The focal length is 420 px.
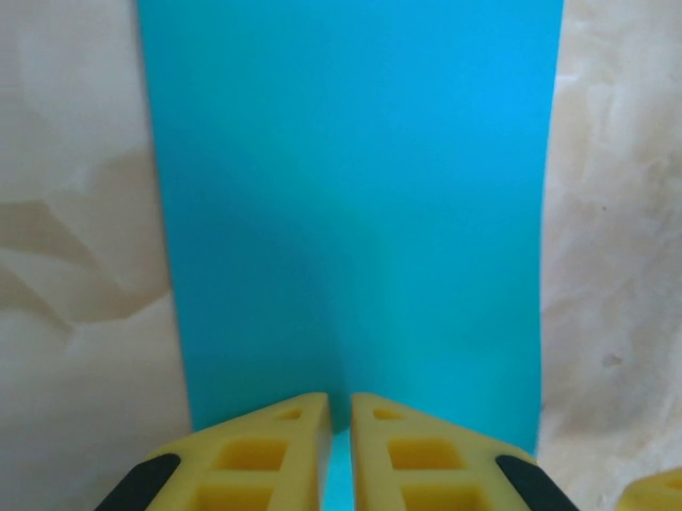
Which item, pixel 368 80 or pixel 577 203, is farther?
pixel 577 203

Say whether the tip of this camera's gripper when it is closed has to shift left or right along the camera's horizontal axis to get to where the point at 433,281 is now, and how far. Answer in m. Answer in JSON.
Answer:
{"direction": "right", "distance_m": 0.022}

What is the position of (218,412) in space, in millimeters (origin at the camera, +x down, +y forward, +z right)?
(29, 79, -22)

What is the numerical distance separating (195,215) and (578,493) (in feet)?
0.60

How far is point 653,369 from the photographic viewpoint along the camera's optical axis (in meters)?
0.17

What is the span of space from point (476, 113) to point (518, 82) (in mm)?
15

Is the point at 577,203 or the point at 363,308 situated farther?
the point at 577,203

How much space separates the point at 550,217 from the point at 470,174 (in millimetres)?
35

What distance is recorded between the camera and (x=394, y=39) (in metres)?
0.08

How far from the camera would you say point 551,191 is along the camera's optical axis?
0.11 meters

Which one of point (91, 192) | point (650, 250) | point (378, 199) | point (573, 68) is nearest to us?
point (91, 192)

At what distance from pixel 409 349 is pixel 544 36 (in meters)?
0.08

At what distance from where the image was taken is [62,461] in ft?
0.23

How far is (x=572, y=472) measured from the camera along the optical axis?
0.16m

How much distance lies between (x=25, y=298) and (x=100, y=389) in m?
0.02

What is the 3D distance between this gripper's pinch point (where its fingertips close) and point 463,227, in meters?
0.05

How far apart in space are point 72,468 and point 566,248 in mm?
130

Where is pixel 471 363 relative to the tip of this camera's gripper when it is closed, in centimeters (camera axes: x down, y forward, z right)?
(-0.6, 1.8, 3.6)

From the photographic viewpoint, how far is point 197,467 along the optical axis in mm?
61

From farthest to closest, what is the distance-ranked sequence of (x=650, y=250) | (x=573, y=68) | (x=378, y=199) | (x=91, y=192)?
1. (x=650, y=250)
2. (x=573, y=68)
3. (x=378, y=199)
4. (x=91, y=192)

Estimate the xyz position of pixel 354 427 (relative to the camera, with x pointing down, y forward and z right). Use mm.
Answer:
(32, 79, 4)

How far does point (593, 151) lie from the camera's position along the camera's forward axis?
0.12m

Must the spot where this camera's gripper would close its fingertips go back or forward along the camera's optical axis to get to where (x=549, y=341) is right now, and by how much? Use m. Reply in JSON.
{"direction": "forward", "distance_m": 0.035}

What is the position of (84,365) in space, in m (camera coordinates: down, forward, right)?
(0.017, 0.067, -0.040)

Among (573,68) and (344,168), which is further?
(573,68)

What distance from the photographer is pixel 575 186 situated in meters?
0.12

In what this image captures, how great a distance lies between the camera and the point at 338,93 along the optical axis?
76 mm
